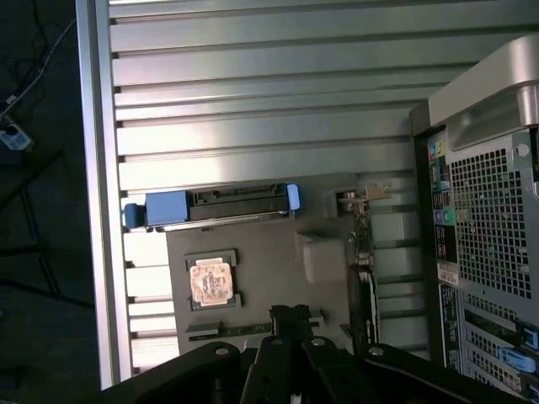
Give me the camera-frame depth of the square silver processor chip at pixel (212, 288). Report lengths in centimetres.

34.9 cm.

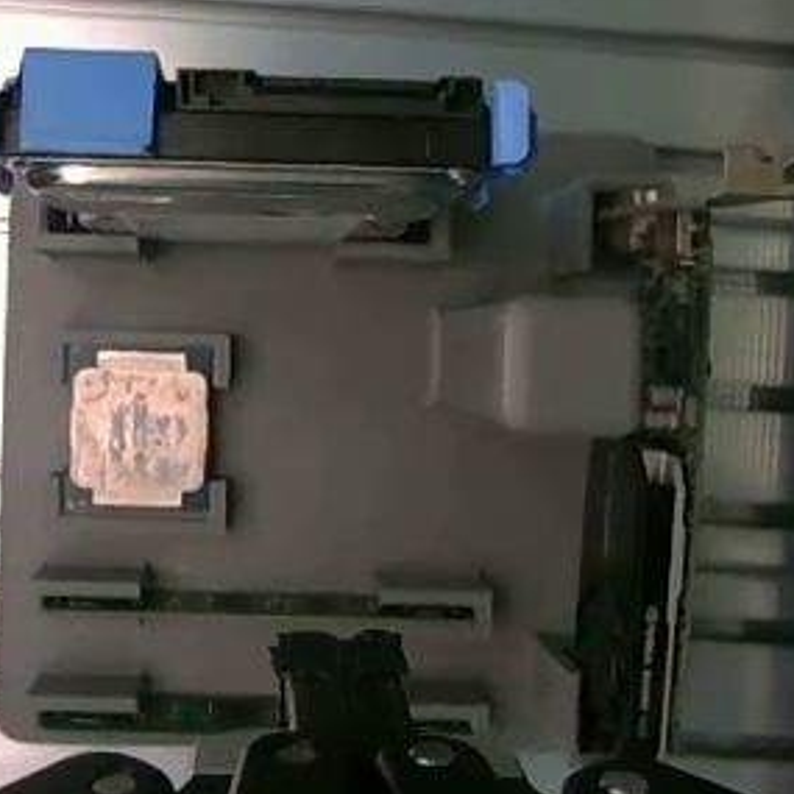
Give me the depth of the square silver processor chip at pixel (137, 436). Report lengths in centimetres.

34.9 cm.

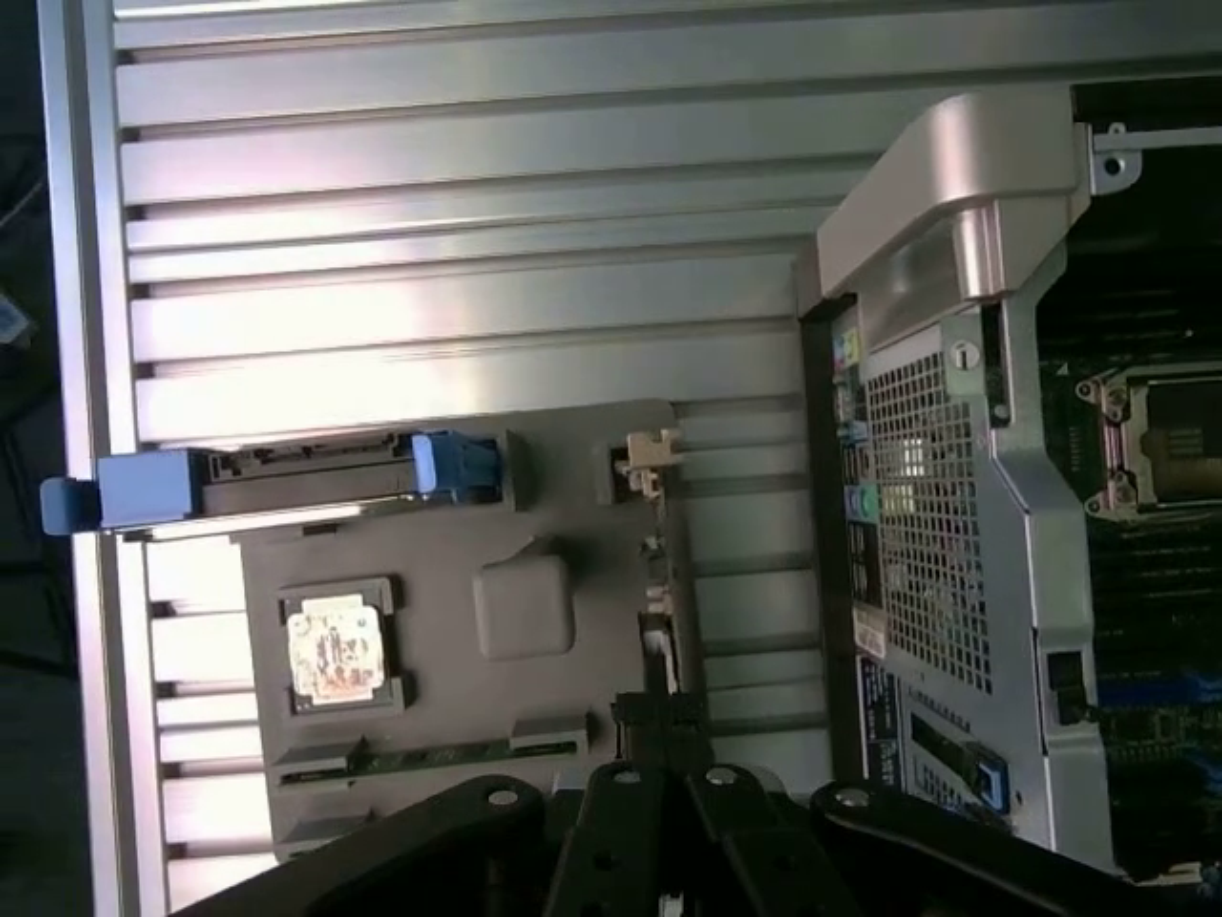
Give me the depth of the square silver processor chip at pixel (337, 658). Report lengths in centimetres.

34.7 cm.

